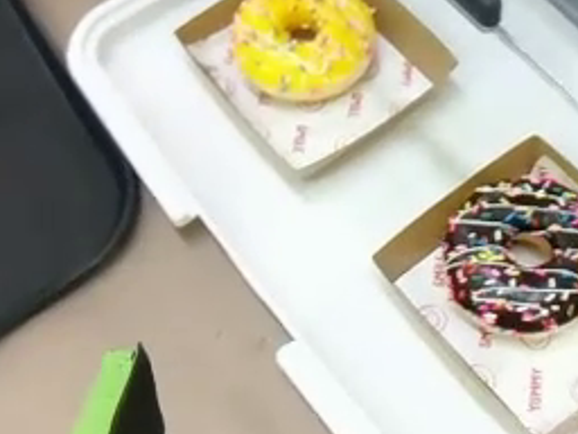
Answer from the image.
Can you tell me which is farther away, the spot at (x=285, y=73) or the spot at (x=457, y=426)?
The spot at (x=285, y=73)
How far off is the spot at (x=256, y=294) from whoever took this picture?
18.5 inches
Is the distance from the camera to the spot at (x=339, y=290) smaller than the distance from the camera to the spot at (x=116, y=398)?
Nope
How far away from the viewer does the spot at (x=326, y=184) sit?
19.8 inches
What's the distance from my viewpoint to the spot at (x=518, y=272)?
16.8 inches
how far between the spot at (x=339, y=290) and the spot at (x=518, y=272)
4.1 inches
